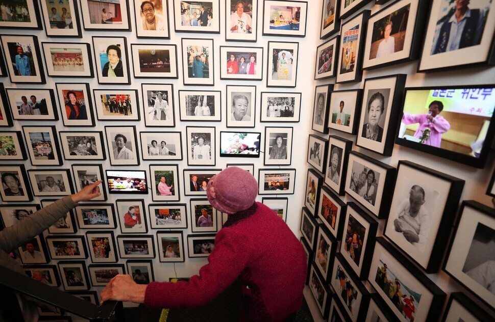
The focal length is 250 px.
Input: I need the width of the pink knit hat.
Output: About 22.3 cm.
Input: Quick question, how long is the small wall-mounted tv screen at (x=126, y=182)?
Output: About 28.6 cm.
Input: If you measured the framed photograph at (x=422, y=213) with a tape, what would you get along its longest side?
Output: About 32.6 cm.
